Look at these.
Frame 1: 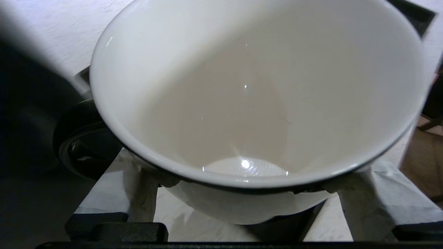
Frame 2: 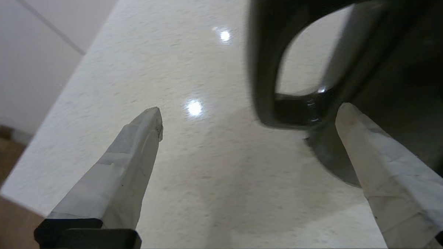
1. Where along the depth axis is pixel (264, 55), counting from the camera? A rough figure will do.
The z-distance from the camera to pixel (264, 55) is 4 inches.
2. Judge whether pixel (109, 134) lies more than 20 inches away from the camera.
no
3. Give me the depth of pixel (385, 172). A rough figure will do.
The distance between the lens and pixel (385, 172) is 3 inches.
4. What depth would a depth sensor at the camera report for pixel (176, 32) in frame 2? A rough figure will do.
Along the camera's viewing axis, pixel (176, 32) in frame 2 is 15 inches out.
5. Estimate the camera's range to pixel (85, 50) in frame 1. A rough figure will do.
Measured from the camera, pixel (85, 50) in frame 1 is 11 inches away.
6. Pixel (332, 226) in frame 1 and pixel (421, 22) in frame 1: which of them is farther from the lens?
Out of pixel (332, 226) in frame 1 and pixel (421, 22) in frame 1, the one further from the camera is pixel (421, 22) in frame 1.
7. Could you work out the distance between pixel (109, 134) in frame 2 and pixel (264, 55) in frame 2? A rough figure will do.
The distance of pixel (109, 134) in frame 2 from pixel (264, 55) in frame 2 is about 12 inches.
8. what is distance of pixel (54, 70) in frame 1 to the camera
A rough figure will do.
Seen from the camera, pixel (54, 70) in frame 1 lies at a depth of 10 inches.
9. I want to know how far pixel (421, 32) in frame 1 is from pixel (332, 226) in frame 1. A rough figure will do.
The 3D distance between pixel (421, 32) in frame 1 and pixel (332, 226) in frame 1 comes to 11 inches.
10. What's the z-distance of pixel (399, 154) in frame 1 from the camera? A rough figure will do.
The camera sees pixel (399, 154) in frame 1 at a depth of 9 inches.
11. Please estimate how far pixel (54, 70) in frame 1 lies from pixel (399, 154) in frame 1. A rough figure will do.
In the real scene, pixel (54, 70) in frame 1 and pixel (399, 154) in frame 1 are separated by 15 inches, point to point.
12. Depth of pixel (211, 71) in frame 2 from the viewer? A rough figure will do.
From the lens, pixel (211, 71) in frame 2 is about 13 inches away.
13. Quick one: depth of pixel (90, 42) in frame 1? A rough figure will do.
Looking through the camera, pixel (90, 42) in frame 1 is about 11 inches away.
